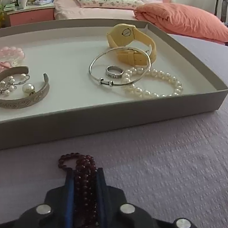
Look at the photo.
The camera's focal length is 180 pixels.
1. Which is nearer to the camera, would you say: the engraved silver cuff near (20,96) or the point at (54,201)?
The point at (54,201)
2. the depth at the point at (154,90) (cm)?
20.7 centimetres
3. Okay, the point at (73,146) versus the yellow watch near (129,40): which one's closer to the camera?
The point at (73,146)
